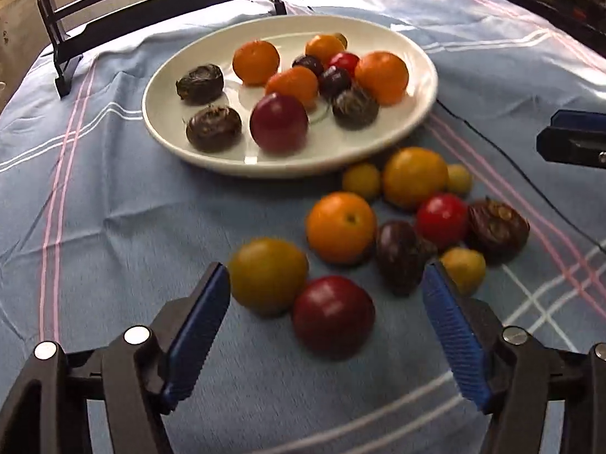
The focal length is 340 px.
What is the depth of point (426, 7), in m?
0.486
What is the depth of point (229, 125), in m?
0.238
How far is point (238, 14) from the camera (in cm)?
48.8
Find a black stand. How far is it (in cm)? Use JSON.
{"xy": [184, 1], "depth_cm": 43.1}
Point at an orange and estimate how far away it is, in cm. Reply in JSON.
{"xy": [340, 225], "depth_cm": 16.4}
